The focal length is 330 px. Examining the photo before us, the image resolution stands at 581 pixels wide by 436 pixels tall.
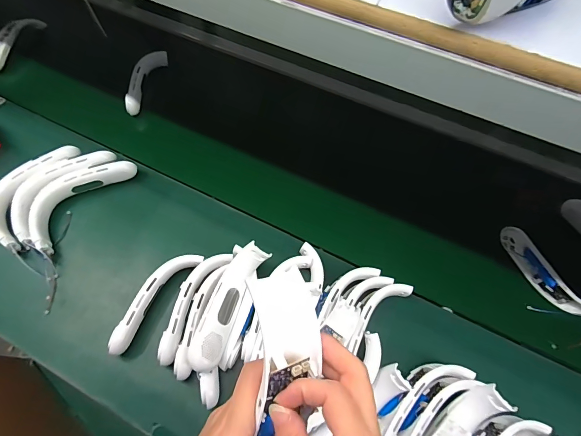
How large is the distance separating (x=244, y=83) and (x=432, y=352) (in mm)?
785

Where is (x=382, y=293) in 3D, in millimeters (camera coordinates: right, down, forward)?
(153, 127, 569)

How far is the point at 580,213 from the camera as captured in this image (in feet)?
2.237

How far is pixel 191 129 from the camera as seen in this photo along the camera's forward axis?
0.864m

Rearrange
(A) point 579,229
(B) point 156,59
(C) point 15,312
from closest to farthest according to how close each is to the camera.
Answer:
(C) point 15,312 < (A) point 579,229 < (B) point 156,59

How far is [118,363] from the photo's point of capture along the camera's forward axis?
0.525 m

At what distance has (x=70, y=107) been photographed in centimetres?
79.4

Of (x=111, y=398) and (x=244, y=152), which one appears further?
(x=244, y=152)

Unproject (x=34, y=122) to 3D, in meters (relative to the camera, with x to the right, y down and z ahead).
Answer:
(-0.607, -0.227, 0.757)

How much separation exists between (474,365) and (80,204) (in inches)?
30.63

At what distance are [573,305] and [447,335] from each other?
0.226 metres

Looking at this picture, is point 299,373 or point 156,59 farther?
point 156,59

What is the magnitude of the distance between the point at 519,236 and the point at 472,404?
317mm

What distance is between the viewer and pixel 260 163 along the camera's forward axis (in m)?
0.920

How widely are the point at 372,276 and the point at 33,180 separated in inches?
25.75

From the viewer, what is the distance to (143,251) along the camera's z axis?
2.096 feet

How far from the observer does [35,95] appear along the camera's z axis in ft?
2.642

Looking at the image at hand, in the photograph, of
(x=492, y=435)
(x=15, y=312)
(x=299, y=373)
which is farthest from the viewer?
(x=15, y=312)

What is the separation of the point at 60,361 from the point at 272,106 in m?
0.738

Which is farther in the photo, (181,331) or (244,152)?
(244,152)

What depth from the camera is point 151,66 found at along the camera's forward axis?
0.816m

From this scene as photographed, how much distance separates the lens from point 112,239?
2.091 feet

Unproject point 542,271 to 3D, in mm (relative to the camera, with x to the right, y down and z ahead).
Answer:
(454, 95, 621)
